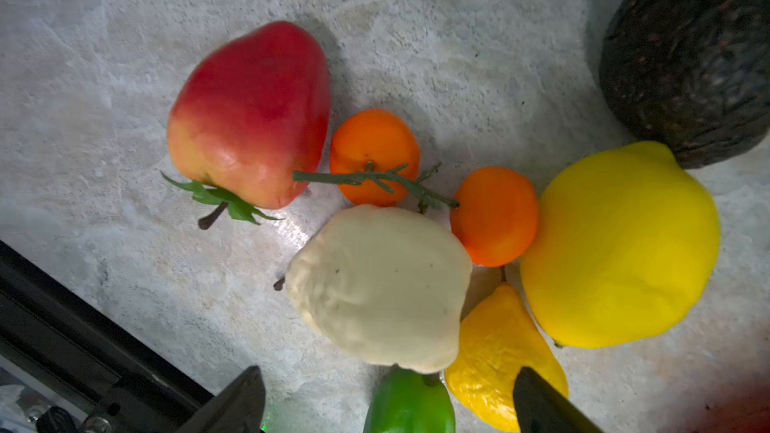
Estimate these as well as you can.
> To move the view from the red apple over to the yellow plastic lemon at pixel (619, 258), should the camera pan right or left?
right
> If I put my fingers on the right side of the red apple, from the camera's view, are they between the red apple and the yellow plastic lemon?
yes
